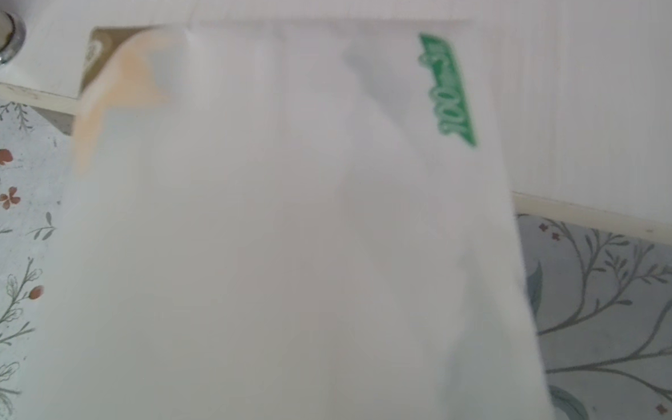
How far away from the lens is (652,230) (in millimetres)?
148

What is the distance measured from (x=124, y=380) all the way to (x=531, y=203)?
0.139 meters

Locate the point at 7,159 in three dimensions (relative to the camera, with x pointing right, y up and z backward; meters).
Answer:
(-0.196, 0.028, -0.207)

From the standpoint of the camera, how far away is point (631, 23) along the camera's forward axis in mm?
168

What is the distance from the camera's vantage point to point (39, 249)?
195mm

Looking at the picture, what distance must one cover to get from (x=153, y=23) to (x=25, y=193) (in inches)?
4.97

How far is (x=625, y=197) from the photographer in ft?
0.483

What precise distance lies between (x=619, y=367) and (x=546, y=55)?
0.138 metres

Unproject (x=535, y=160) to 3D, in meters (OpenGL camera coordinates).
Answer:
(0.072, 0.018, -0.149)

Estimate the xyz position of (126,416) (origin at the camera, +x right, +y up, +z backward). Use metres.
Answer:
(-0.040, -0.037, -0.071)

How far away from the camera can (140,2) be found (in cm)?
16.2

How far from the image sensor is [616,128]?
154 millimetres

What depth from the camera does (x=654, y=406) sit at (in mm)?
191

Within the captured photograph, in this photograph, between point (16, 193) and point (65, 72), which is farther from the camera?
point (16, 193)

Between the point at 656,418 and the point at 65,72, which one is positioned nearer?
the point at 65,72

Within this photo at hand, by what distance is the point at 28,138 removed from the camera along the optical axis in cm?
21.1

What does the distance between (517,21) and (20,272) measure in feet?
0.878

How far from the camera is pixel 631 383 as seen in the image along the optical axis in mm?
193

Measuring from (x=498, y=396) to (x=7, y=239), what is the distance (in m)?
0.242
